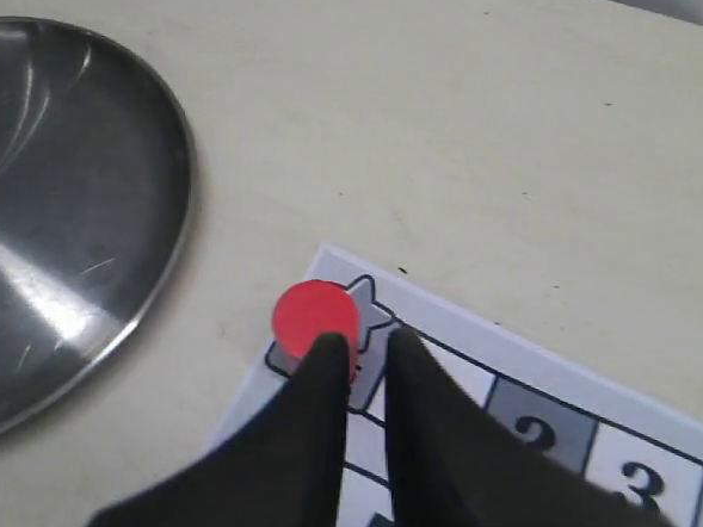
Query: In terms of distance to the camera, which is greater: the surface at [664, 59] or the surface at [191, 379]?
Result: The surface at [664, 59].
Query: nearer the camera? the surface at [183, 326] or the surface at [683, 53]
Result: The surface at [183, 326].
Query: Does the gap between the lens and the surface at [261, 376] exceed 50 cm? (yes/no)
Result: No.
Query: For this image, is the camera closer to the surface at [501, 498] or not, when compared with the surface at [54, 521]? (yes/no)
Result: Yes.
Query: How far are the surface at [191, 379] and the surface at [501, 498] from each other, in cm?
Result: 23.3 cm.
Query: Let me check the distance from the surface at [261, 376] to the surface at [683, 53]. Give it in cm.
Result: 32.3 cm.
